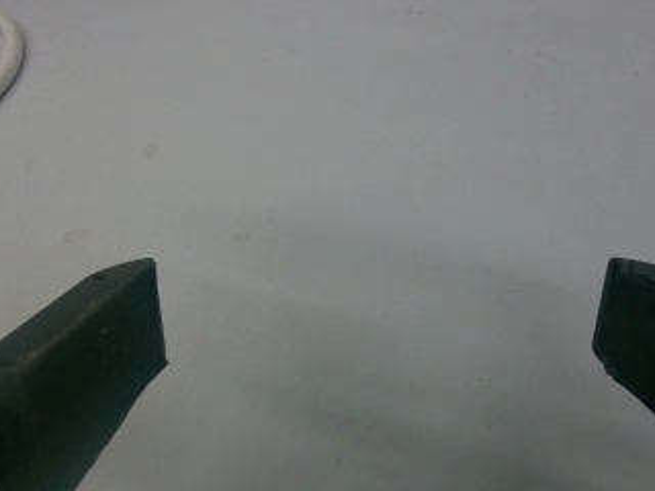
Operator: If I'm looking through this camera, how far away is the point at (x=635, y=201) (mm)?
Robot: Around 149 mm.
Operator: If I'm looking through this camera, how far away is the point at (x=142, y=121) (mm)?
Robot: Around 185 mm.
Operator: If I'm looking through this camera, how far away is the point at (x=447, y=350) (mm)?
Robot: Around 127 mm.
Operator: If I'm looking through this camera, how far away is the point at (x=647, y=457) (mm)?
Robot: Around 110 mm.
